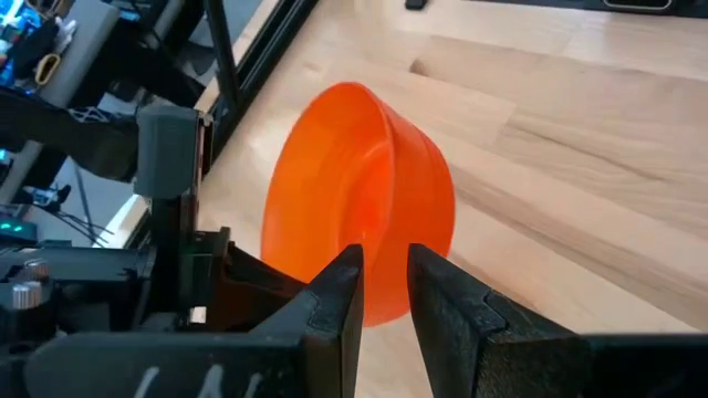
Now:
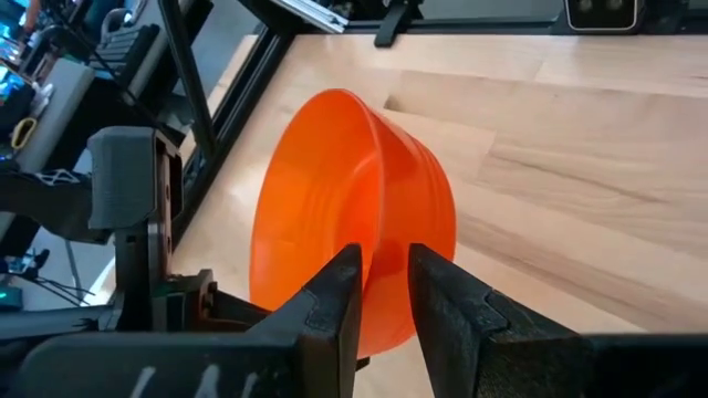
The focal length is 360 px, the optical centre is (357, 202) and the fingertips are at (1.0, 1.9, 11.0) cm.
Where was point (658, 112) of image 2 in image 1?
[677, 94]
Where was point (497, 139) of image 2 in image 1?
[517, 110]
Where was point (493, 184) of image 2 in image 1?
[508, 152]
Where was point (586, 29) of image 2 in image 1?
[620, 6]
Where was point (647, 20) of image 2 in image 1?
[682, 1]
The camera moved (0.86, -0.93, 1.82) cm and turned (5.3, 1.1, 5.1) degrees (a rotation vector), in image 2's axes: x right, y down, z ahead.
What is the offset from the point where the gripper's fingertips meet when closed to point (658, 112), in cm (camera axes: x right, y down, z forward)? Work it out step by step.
Same point in image 1: (677, 94)
Lens distortion: small
Corrected for the turn = (677, 94) rotated by (-5.3, -1.1, -5.1) degrees = (648, 105)
Disparity in x = 648 - 658 = -10 px
Pixels from centre = 648 - 357 = 291 px
Depth = (focal length * move right - pixels from centre * move ahead) / disparity = (360 * 0.86 - 291 * 1.82) / (-10) = (309.6 - 529.62) / (-10) = -220.02 / (-10) = 22.0 cm
Right of the camera ≈ 18.7 cm
Down from the camera ≈ -5.6 cm
From the fingertips = (right, down, depth) - fingertips = (18.7, -5.6, 22.0) - (1.0, 1.9, 11.0) = (17.7, -7.5, 11.0) cm
Is that point where the fingertips would close? no
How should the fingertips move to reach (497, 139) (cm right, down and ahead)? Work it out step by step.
Same point in image 1: (517, 110)
Lens distortion: small
Corrected for the turn = (517, 110) rotated by (-5.3, -1.1, -5.1) degrees = (499, 132)
Disparity in y = 132 - 139 = -7 px, too small to triangulate
Depth by eye ≈ 27.6 cm
Right of the camera = (x - centre x) * depth / focal length = (497 - 357) * 27.6 / 360 = 10.7 cm
Down from the camera = (y - centre y) * depth / focal length = (139 - 202) * 27.6 / 360 = -4.8 cm
From the fingertips = (right, down, depth) - fingertips = (10.7, -4.8, 27.6) - (1.0, 1.9, 11.0) = (9.7, -6.7, 16.6) cm
Is that point where the fingertips would close? no
